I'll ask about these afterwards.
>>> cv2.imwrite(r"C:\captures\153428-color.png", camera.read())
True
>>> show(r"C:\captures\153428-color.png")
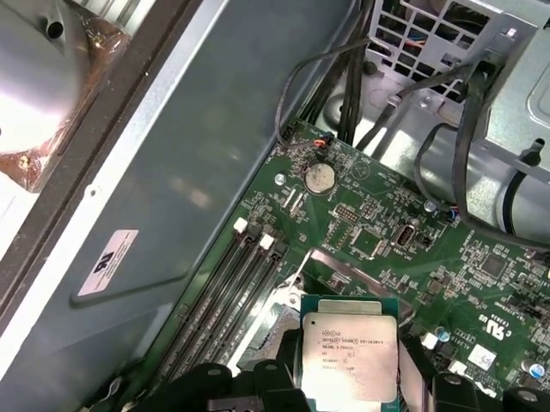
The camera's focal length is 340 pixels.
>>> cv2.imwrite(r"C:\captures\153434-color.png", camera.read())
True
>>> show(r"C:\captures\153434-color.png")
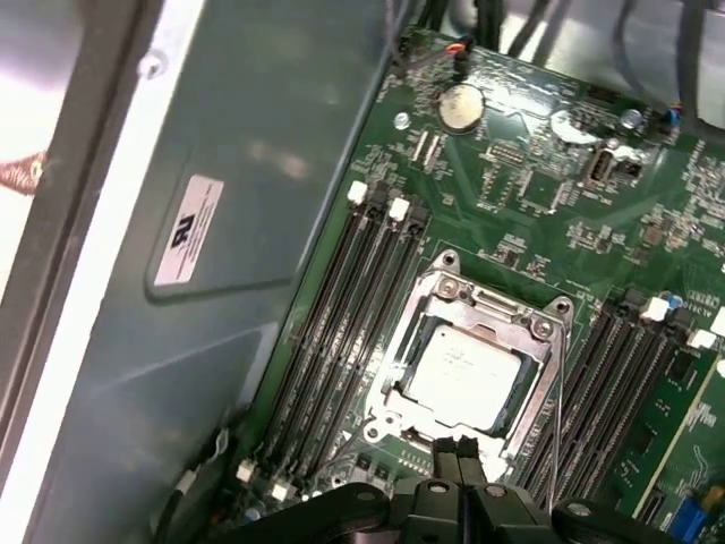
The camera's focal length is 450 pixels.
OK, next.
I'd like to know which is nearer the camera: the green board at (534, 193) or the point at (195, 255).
point at (195, 255)
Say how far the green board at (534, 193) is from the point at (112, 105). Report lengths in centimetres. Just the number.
17.6
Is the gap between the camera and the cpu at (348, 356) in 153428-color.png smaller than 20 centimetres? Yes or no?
Yes.
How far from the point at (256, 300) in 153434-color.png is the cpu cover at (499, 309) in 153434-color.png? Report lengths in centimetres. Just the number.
10.7
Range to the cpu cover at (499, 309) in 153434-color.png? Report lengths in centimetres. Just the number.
20.3
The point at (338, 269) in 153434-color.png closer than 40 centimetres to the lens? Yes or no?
Yes.
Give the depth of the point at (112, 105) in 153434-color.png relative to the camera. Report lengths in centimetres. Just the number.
7.6
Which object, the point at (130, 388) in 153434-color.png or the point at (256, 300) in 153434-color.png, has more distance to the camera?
point at (256, 300) in 153434-color.png
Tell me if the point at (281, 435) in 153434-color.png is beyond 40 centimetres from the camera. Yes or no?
No.
